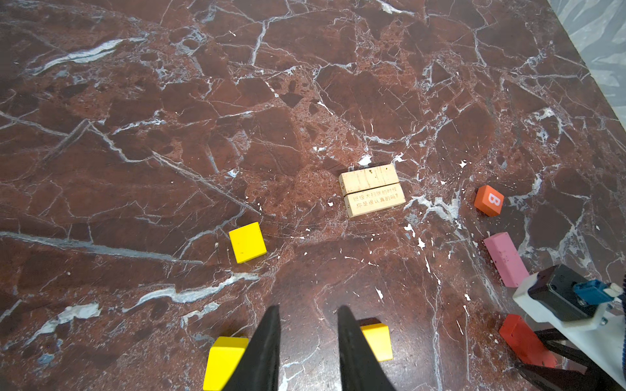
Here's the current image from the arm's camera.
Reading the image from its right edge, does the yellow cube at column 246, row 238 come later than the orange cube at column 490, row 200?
Yes
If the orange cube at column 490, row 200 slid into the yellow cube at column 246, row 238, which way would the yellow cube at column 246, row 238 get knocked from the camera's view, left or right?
Left
